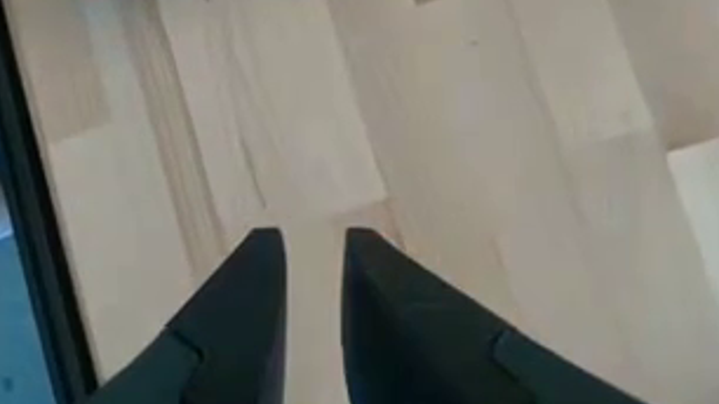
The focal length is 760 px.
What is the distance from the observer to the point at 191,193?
43.2 centimetres

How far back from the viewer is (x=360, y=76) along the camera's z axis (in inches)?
16.72

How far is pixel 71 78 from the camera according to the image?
43.6 cm

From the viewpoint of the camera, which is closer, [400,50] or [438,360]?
[438,360]

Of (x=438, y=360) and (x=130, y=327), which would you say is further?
(x=130, y=327)

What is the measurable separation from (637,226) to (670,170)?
34mm

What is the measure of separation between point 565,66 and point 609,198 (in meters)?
0.073

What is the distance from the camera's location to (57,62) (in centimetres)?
43.6

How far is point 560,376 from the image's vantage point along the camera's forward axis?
66 millimetres

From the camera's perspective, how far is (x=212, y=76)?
430 millimetres

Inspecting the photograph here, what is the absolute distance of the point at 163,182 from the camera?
43.3 cm

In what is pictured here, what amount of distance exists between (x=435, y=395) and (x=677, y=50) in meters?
0.383

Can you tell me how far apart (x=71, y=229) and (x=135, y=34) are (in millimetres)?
123

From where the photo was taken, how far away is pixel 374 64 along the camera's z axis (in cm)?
42.4

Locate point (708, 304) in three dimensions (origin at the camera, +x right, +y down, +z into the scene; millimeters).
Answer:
(173, 50, 416)

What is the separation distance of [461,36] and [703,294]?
0.589ft

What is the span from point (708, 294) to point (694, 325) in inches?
0.67

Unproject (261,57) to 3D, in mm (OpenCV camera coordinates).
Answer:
(-56, -83, 428)

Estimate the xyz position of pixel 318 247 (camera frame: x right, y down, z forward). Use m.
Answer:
(-0.024, 0.025, 0.428)

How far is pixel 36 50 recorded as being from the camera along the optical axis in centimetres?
43.7
